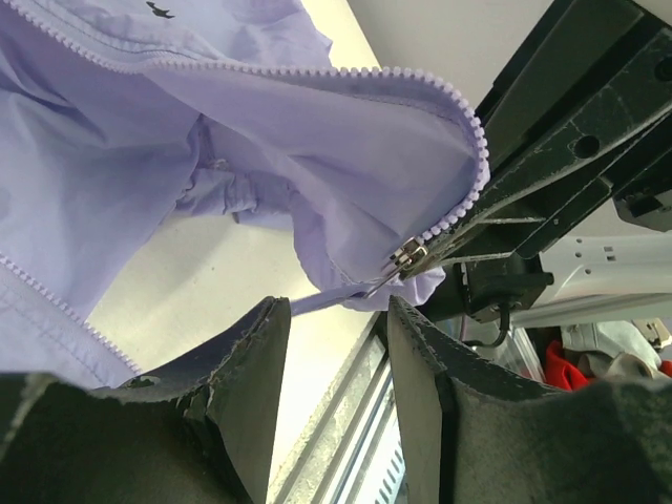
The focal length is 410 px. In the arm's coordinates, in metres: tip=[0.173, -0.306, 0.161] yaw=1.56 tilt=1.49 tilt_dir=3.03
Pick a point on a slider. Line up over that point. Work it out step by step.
Slider: pixel (407, 255)
Spot straight below the gripper: (153, 369)
Error right in the image ≈ 0.010 m
Error up in the image ≈ 0.017 m
Image right, in the arm's axes = (cos(yaw), sin(yaw)) = (cos(1.56), sin(1.56)) = (0.011, 1.000)
Image up, in the arm's axes = (-sin(yaw), cos(yaw)) = (-1.000, 0.011)
Move = error right × image right + error up × image up = 0.010 × (0.011, 1.000) + 0.017 × (-1.000, 0.011) = (-0.017, 0.010) m
New position = tip + move = (0.173, -0.306) + (-0.017, 0.010) = (0.156, -0.296) m
Length of the move = √((-0.017)² + 0.010²) = 0.01972 m
Lined up already (within 0.02 m)? 0.01972 < 0.02, so yes
